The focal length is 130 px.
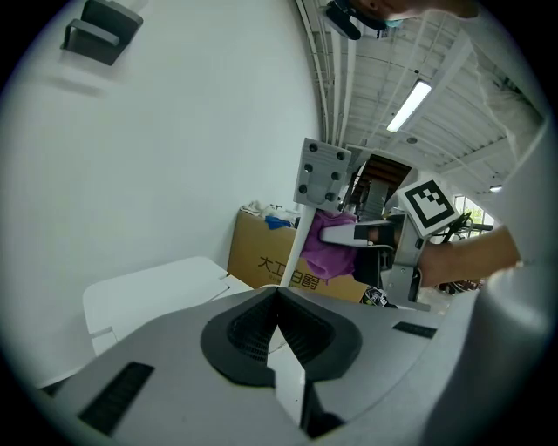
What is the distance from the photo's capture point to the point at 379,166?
3.073m

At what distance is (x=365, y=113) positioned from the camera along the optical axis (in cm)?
176.8

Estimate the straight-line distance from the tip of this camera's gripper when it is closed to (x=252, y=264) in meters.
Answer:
0.662

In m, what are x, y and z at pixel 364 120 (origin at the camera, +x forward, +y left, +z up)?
(1.959, -1.740, 2.091)

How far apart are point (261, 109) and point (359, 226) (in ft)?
2.748

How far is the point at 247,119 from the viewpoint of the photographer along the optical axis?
563 millimetres

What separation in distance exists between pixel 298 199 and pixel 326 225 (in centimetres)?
6.1

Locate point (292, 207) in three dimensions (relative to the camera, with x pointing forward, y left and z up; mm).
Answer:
(1889, -204, 238)

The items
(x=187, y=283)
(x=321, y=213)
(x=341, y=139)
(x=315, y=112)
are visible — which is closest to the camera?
(x=321, y=213)

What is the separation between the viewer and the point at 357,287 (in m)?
0.634

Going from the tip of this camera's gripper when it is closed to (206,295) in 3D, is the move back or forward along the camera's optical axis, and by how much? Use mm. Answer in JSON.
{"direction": "forward", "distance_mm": 180}

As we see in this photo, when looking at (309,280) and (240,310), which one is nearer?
(240,310)

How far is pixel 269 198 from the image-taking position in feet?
3.624

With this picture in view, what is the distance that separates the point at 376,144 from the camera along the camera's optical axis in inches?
97.02

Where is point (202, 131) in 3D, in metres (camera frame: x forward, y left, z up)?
(0.385, 0.278, 0.343)

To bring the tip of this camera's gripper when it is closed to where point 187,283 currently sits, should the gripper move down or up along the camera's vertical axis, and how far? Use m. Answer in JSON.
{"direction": "down", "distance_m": 0.108}

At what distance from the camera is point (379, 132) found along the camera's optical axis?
2099 mm

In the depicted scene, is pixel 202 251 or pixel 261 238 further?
pixel 261 238

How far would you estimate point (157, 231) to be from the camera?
13.75 inches

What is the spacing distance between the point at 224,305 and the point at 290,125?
1.342 metres

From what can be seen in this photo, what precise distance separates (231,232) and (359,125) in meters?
3.264

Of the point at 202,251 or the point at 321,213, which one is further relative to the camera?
the point at 202,251

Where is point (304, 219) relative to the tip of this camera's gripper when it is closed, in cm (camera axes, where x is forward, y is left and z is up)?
(9.4, -3.3, 6.1)

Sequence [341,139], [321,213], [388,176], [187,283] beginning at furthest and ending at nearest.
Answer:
[388,176], [341,139], [187,283], [321,213]

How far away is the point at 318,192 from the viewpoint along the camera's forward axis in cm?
18.5

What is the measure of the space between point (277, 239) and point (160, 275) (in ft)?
1.666

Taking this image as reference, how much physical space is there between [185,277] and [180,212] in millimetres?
244
